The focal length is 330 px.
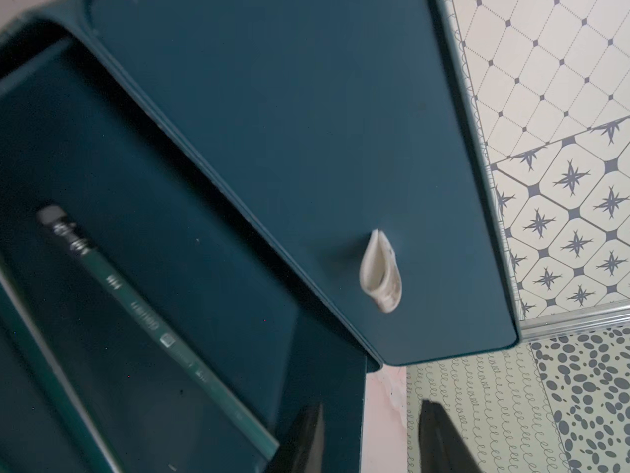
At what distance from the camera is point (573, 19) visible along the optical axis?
35.8 cm

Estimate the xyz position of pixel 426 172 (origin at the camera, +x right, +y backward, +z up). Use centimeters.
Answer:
(3.3, -9.4, 1.8)

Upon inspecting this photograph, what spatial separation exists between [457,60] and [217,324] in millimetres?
163

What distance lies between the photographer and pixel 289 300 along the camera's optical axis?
0.243 m

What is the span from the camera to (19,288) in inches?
4.91

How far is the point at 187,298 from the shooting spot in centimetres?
17.7

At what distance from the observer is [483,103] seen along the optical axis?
0.438 m

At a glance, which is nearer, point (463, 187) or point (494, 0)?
point (463, 187)

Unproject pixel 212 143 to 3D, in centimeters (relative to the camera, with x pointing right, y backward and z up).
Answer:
(-2.7, -10.0, 2.4)

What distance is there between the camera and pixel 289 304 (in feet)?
0.795

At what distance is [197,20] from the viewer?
0.256 feet

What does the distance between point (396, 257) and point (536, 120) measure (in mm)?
457

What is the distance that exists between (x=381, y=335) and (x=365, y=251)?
0.060m

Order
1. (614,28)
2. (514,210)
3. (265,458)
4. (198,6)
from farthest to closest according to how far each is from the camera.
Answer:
(514,210)
(614,28)
(265,458)
(198,6)

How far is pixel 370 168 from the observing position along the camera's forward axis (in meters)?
0.097

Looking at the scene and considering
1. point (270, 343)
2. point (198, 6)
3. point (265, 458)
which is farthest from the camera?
point (270, 343)

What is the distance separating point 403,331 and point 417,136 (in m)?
0.100

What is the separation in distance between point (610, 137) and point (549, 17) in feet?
0.638

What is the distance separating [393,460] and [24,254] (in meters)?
0.566

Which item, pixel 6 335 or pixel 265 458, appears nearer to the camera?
pixel 6 335

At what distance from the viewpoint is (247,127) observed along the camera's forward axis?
9.4 centimetres

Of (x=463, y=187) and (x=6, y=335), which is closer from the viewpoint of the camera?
(x=463, y=187)

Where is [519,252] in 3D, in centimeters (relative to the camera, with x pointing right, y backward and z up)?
(38.3, -57.3, -2.8)
